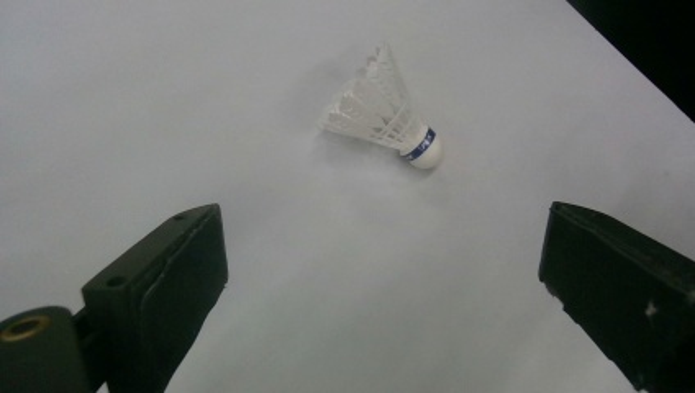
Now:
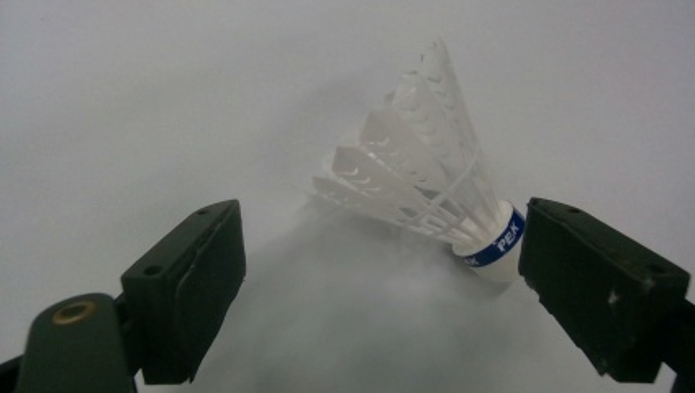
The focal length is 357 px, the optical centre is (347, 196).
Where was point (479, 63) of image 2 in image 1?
[411, 45]
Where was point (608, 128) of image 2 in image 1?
[490, 83]
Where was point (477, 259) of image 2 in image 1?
[412, 155]
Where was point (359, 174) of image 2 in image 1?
[352, 111]
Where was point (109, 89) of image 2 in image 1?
[190, 74]
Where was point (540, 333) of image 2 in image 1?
[448, 195]
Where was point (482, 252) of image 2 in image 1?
[414, 151]
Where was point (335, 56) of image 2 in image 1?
[321, 45]
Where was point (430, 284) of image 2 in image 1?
[389, 174]
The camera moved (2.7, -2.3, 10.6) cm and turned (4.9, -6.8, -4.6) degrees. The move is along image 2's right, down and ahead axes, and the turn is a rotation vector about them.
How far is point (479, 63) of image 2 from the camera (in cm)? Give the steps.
In image 1: (411, 45)
Lens distortion: small
Corrected for the turn = (411, 45) rotated by (-4.9, 6.8, 4.6) degrees = (464, 83)
Disparity in y = 83 − 63 = 20 px
Pixels from centre = 83 − 196 = -113 px
Depth = (focal length × move down − pixels from centre × move ahead) / disparity = (357 × (-2.3) − (-113) × 10.6) / 20 = (-821.1 − (-1197.8)) / 20 = 376.7 / 20 = 18.8 cm
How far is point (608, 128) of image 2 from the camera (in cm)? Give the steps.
In image 1: (490, 83)
Lens distortion: small
Corrected for the turn = (490, 83) rotated by (-4.9, 6.8, 4.6) degrees = (546, 124)
Disparity in x = 546 − 608 = -62 px
Pixels from centre = 546 − 347 = 199 px
Depth = (focal length × move right − pixels from centre × move ahead) / disparity = (357 × 2.7 − 199 × 10.6) / (-62) = (963.9 − 2109.4) / (-62) = -1145.5 / (-62) = 18.5 cm
